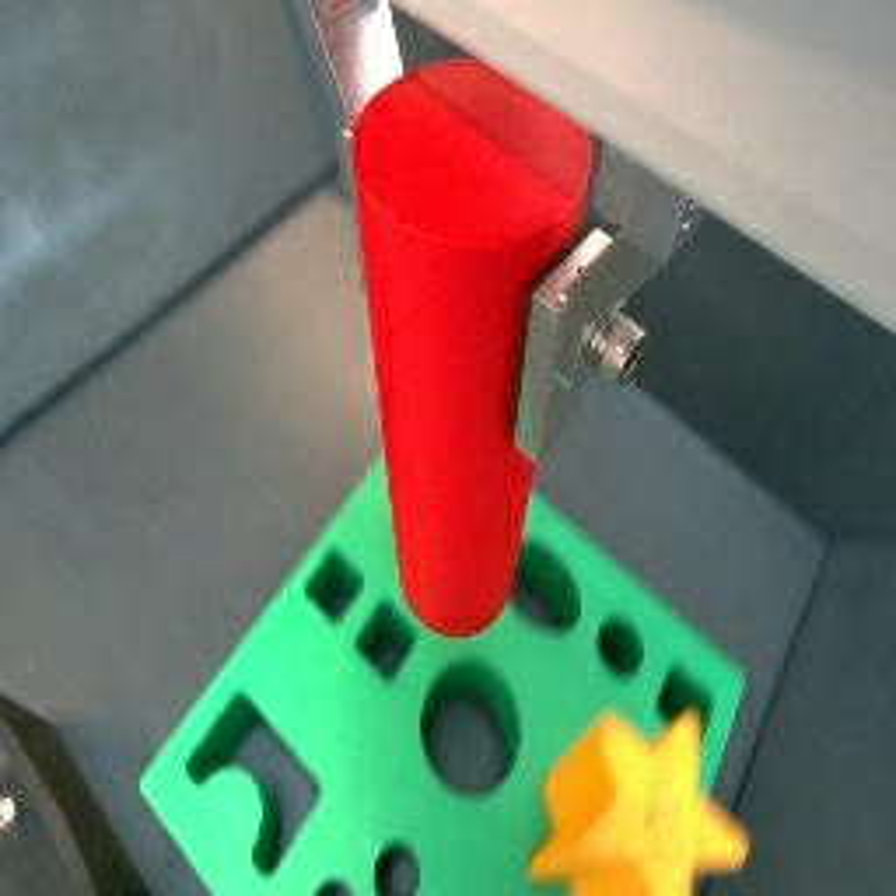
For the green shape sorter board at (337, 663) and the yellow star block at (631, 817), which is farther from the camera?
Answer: the green shape sorter board
